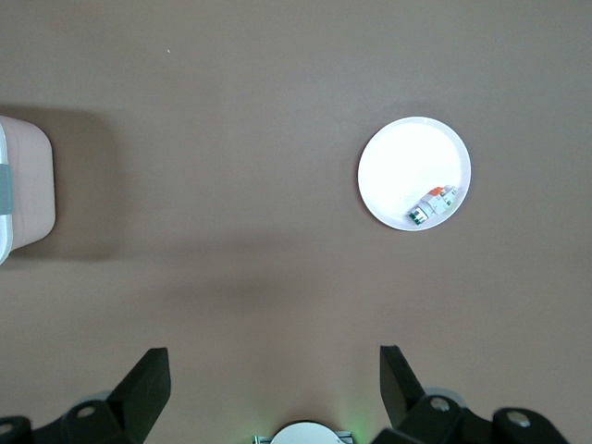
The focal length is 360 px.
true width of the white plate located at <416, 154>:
0.183m
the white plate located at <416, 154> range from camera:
0.588m
